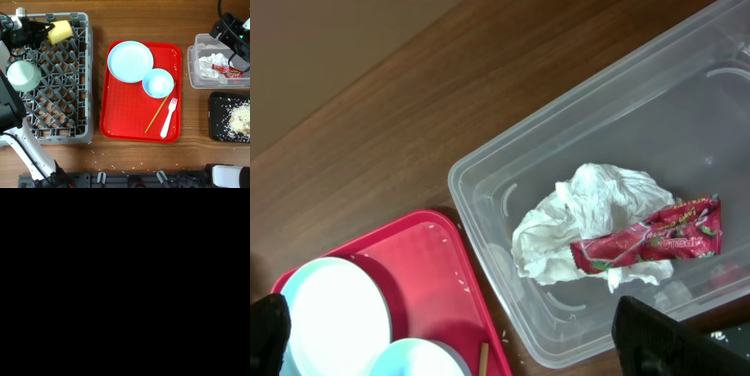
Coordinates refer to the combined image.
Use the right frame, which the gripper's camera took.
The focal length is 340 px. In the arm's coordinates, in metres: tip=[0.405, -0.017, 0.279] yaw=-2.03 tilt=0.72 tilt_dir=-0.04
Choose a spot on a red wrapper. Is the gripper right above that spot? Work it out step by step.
Red wrapper: pixel (652, 240)
Where the gripper would land: (541, 276)
Offset right in the picture ≈ 0.099 m
Offset up in the picture ≈ 0.033 m
Picture right, in the arm's axes = (cos(yaw), sin(yaw)) = (cos(-2.03), sin(-2.03)) = (-0.443, -0.896)
Picture up, in the arm's axes = (-sin(yaw), cos(yaw)) = (0.896, -0.443)
Move = offset right × picture right + offset up × picture up = 0.099 × (-0.443, -0.896) + 0.033 × (0.896, -0.443) = (-0.014, -0.103) m
New position = tip + move = (0.405, -0.017) + (-0.014, -0.103) = (0.391, -0.120) m
Length of the move = √((-0.014)² + (-0.103)²) = 0.104 m
Lined up (within 0.02 m)? 0.104 ≥ 0.02, so no
